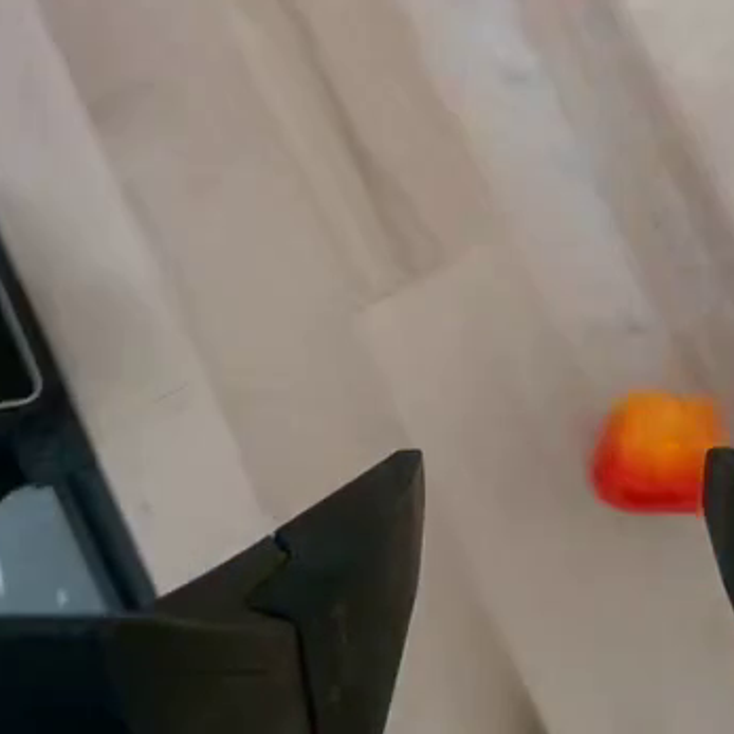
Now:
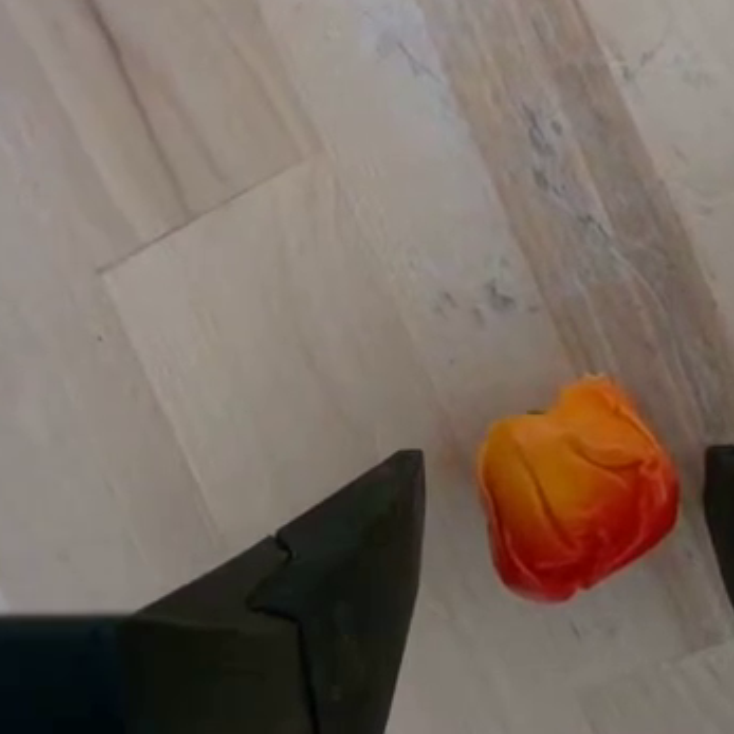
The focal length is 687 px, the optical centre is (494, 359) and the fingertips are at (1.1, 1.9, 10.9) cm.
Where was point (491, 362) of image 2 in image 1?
[625, 365]
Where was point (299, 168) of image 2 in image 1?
[492, 241]
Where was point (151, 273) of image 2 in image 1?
[387, 314]
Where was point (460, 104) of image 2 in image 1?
[604, 195]
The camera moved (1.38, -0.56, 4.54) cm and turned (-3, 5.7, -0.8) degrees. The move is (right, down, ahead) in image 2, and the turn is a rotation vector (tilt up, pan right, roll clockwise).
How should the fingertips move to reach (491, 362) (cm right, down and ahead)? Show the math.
Same point in image 1: (625, 365)
Lens distortion: small
Without the rotation = (625, 365) rotated by (3, -5.7, 0.8) degrees = (555, 330)
Shift in x = 555 - 491 = 64 px
Pixels from centre = 555 - 494 = 61 px
Depth = (focal length * move right - pixels from centre * move ahead) / shift = (687 * 1.38 - 61 * 4.54) / 64 = (948.06 - 276.94) / 64 = 671.12 / 64 = 10.5 cm
Right of the camera = (x - centre x) * depth / focal length = (491 - 494) * 10.5 / 687 = 0.0 cm
Down from the camera = (y - centre y) * depth / focal length = (362 - 359) * 10.5 / 687 = 0.0 cm
From the fingertips = (right, down, depth) - fingertips = (0.0, 0.0, 10.5) - (1.1, 1.9, 10.9) = (-1.1, -1.9, -0.4) cm
Between the fingers? no
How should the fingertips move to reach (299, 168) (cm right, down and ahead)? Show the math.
Same point in image 1: (492, 241)
Lens distortion: small
Without the rotation = (492, 241) rotated by (3, -5.7, 0.8) degrees = (425, 202)
Shift in x = 425 - 299 = 126 px
Pixels from centre = 425 - 494 = -69 px
Depth = (focal length * move right - pixels from centre * move ahead) / shift = (687 * 1.38 - (-69) * 4.54) / 126 = (948.06 - (-313.26)) / 126 = 1261.32 / 126 = 10.0 cm
Right of the camera = (x - centre x) * depth / focal length = (299 - 494) * 10.0 / 687 = -2.8 cm
Down from the camera = (y - centre y) * depth / focal length = (168 - 359) * 10.0 / 687 = -2.8 cm
From the fingertips = (right, down, depth) - fingertips = (-2.8, -2.8, 10.0) - (1.1, 1.9, 10.9) = (-3.9, -4.7, -0.9) cm
Between the fingers? no
